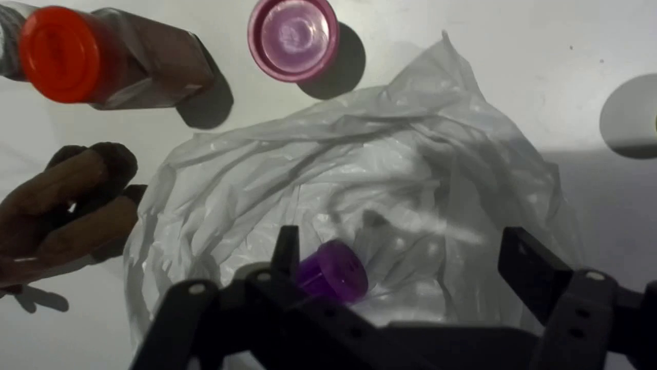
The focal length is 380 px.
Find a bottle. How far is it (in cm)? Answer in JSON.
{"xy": [108, 59], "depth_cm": 17.8}
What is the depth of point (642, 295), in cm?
11.3
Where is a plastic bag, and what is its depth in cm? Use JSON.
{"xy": [400, 170], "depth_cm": 26.0}
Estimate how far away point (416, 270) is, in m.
0.275
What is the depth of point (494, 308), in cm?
25.2
